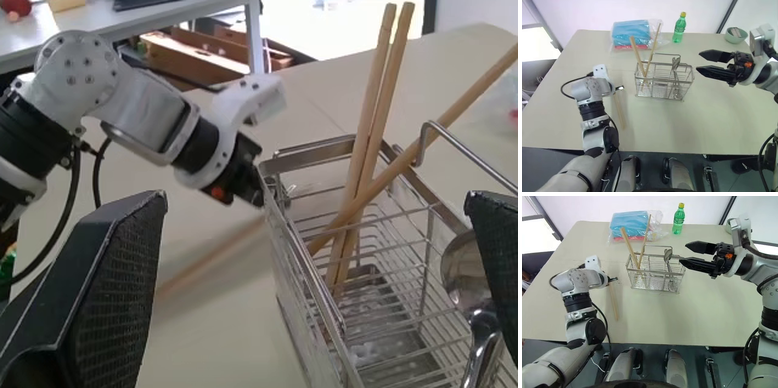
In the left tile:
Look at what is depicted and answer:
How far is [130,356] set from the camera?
2.99 inches

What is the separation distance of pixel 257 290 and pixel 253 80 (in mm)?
181

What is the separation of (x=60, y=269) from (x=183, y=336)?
1.060 ft

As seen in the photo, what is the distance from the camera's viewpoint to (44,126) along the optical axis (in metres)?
0.311

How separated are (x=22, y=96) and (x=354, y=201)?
226mm

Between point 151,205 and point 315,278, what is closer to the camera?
point 151,205

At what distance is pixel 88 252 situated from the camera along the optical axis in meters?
0.068

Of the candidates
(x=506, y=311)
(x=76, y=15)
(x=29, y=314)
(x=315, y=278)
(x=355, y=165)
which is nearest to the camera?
(x=29, y=314)

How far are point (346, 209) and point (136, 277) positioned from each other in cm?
23.9

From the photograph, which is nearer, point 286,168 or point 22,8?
point 286,168

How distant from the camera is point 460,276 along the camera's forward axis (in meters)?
0.193

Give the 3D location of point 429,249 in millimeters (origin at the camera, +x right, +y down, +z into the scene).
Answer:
(102, 33, 292)

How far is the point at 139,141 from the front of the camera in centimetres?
34.3

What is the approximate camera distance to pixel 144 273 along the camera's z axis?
0.279 ft

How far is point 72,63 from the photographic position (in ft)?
0.995

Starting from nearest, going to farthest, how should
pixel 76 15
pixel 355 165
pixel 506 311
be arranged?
pixel 506 311, pixel 355 165, pixel 76 15

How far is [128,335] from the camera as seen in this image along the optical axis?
7.5 cm

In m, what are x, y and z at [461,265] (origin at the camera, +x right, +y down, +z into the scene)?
(0.079, 0.028, 0.191)

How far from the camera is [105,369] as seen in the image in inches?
2.59

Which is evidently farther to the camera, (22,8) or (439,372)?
(22,8)

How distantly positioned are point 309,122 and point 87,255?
22.46 inches

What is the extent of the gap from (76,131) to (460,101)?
24.8 centimetres

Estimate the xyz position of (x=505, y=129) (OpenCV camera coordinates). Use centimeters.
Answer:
(28.9, -7.7, 56.7)
